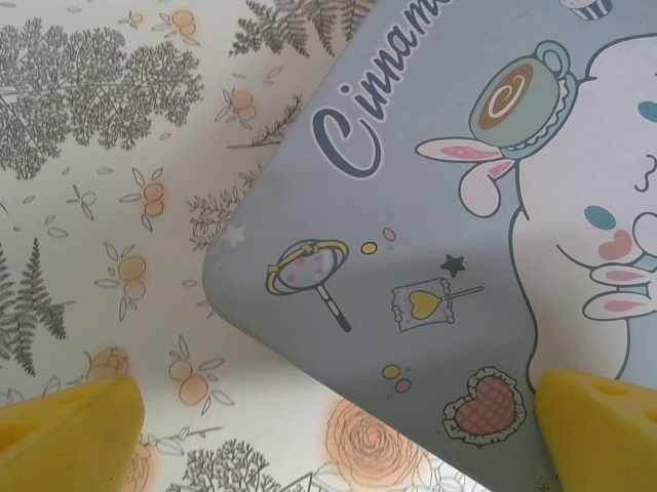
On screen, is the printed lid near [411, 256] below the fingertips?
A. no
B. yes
A
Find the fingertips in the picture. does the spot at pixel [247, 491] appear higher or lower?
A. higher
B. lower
B
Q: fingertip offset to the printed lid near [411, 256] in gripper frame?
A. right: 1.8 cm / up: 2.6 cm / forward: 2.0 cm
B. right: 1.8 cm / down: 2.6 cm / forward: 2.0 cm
A
